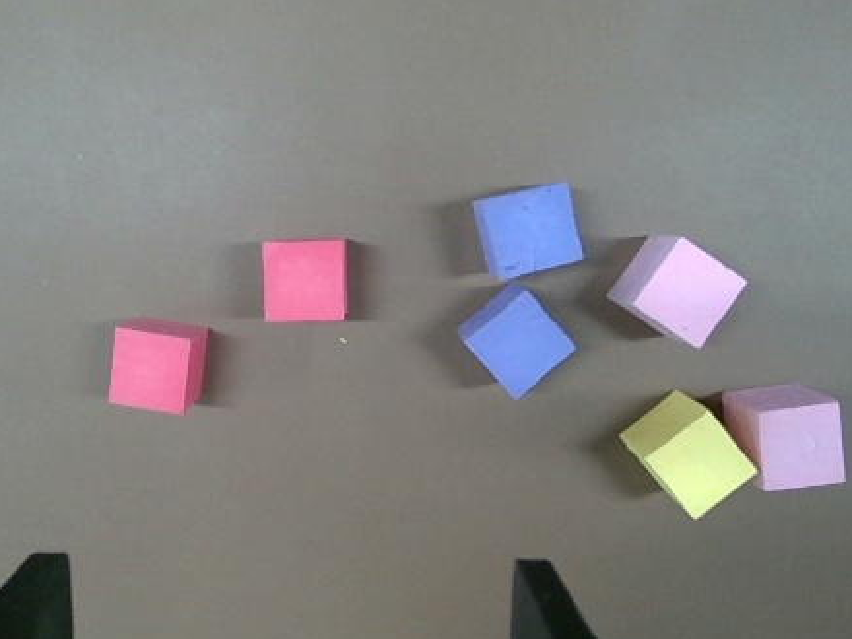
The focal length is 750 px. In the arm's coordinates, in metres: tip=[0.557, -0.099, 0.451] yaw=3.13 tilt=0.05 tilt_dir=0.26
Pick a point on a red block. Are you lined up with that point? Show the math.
Red block: pixel (305, 269)
Going straight down, the gripper lands at: (353, 334)
Offset right in the image ≈ -0.032 m
Offset up in the image ≈ 0.058 m
Image right, in the arm's axes = (cos(yaw), sin(yaw)) = (cos(3.13), sin(3.13)) = (-1.000, 0.012)
Image up, in the arm's axes = (-sin(yaw), cos(yaw)) = (-0.012, -1.000)
Move = offset right * image right + offset up * image up = -0.032 * (-1.000, 0.012) + 0.058 * (-0.012, -1.000) = (0.031, -0.058) m
Goal = tip + move = (0.557, -0.099) + (0.031, -0.058) = (0.588, -0.157) m
Length of the move = sqrt(0.031^2 + (-0.058)^2) = 0.066 m
Lined up (within 0.02 m)? 0.066 >= 0.02, so no
